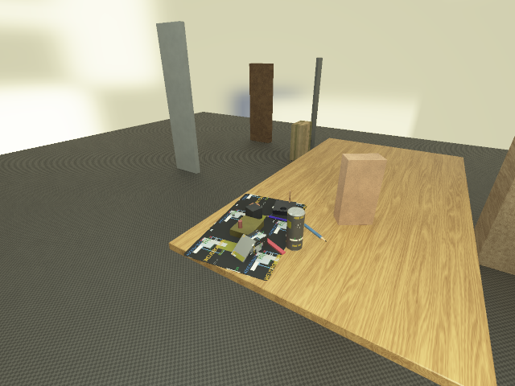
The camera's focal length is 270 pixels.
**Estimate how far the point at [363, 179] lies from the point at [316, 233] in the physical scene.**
238 mm

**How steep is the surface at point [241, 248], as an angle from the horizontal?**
41°

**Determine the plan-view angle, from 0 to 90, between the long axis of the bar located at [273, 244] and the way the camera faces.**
37°

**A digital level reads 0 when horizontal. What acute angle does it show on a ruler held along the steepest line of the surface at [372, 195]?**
90°

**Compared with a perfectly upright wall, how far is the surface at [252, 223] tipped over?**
90°

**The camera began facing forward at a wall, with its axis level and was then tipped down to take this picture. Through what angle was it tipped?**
27°

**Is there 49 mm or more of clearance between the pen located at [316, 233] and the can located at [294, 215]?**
Yes

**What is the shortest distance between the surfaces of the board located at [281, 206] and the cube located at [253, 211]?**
49 mm

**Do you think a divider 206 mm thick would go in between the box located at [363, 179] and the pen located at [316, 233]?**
No

